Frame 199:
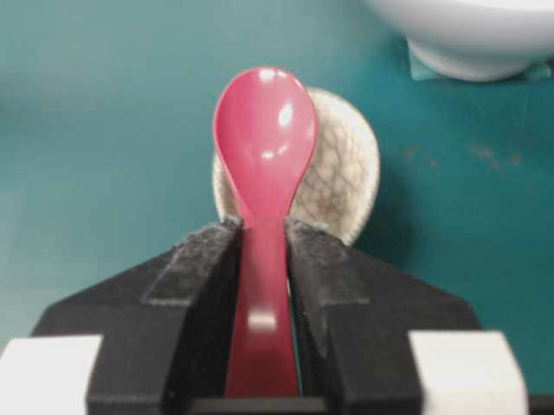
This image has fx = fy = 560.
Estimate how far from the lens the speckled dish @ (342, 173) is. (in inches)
8.9
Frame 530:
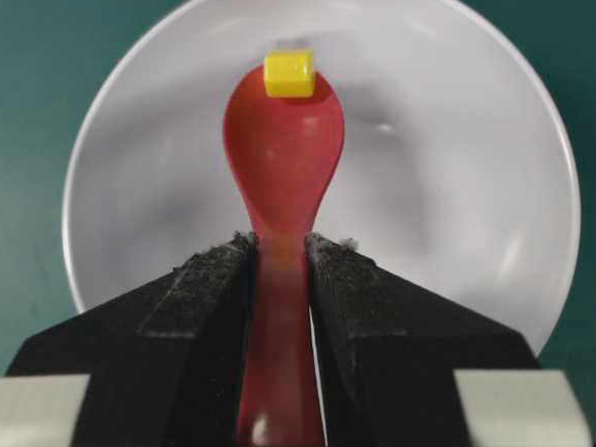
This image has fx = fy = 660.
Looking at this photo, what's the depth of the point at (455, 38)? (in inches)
8.6
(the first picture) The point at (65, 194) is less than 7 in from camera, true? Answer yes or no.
No.
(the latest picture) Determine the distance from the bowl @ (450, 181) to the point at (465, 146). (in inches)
0.5
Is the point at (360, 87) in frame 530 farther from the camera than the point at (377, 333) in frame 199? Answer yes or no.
Yes.
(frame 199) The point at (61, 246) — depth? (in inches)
9.0
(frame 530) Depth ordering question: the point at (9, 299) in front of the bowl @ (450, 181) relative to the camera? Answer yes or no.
No.
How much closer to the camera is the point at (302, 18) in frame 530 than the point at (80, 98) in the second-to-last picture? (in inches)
2.1
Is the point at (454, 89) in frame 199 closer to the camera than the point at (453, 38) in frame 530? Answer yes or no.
No.
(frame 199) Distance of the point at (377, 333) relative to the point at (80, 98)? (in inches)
9.5
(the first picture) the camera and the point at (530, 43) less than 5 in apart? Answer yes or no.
No.
